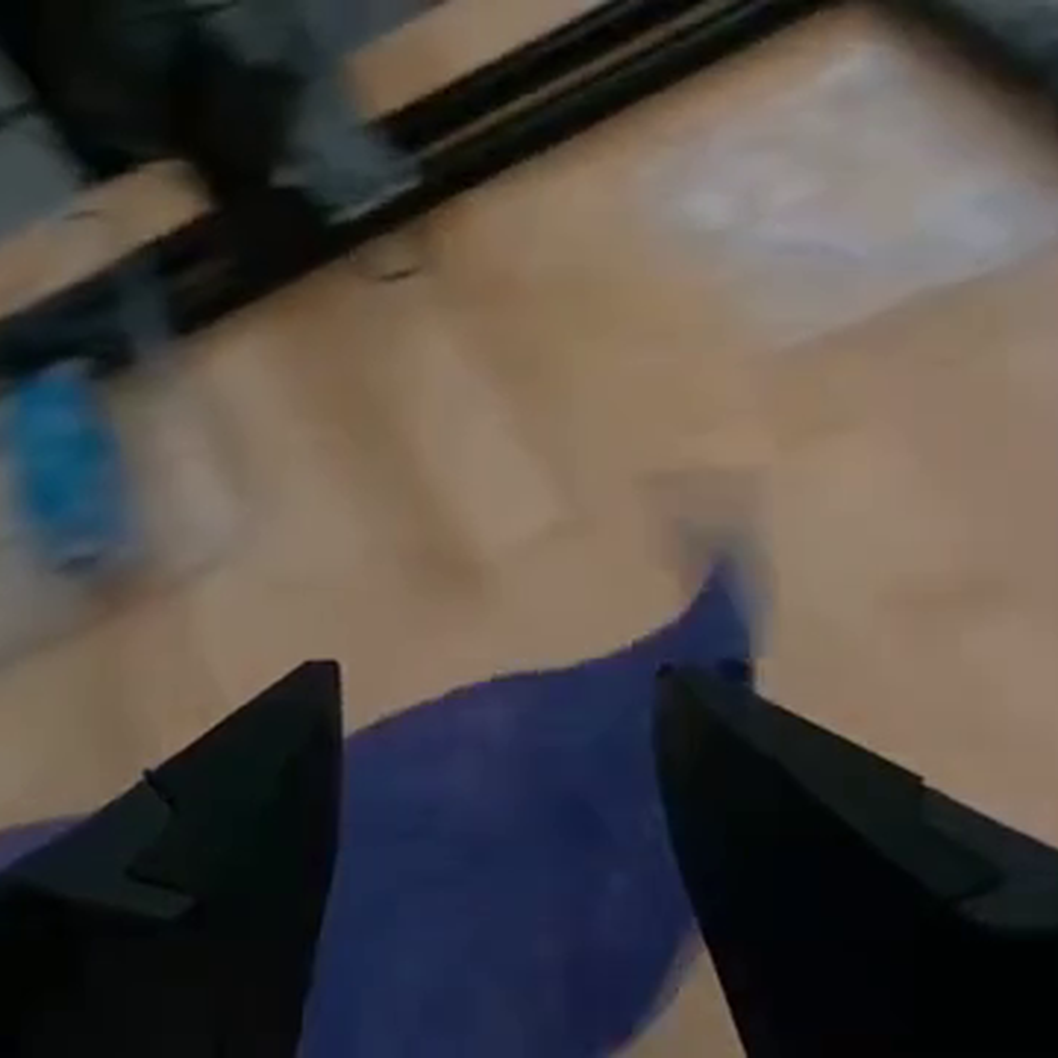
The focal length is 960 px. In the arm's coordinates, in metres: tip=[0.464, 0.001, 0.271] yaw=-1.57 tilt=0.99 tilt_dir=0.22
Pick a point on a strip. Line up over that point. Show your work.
Strip: pixel (483, 839)
Going straight down, the gripper lands at: (683, 1011)
Gap right in the picture ≈ -0.063 m
Gap up in the picture ≈ 0.059 m
Picture right, in the arm's axes = (cos(yaw), sin(yaw)) = (cos(-1.57), sin(-1.57)) = (0.001, -1.000)
Picture up, in the arm's axes = (-sin(yaw), cos(yaw)) = (1.000, 0.001)
Move = gap right · picture right + gap up · picture up = -0.063 · (0.001, -1.000) + 0.059 · (1.000, 0.001) = (0.059, 0.063) m
Target = tip + move = (0.464, 0.001) + (0.059, 0.063) = (0.523, 0.064) m
Distance to move = √(0.059² + 0.063²) = 0.086 m
Lined up before the move (within 0.02 m)? 0.086 ≥ 0.02, so no
